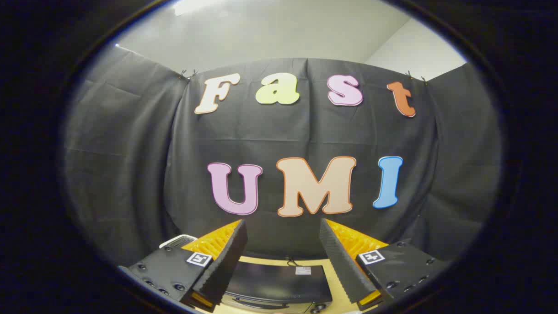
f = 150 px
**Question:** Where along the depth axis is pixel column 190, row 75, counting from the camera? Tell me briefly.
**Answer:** Close to 0.817 m.

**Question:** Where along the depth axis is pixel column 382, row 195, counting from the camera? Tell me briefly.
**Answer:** Close to 0.597 m.

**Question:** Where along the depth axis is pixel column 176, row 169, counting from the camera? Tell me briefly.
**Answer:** Close to 0.745 m.

